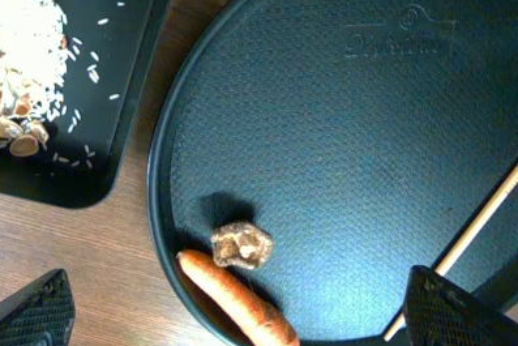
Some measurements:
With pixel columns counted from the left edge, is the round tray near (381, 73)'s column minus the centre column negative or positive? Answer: Positive.
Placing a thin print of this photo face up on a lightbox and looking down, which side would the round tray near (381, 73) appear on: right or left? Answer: Right.
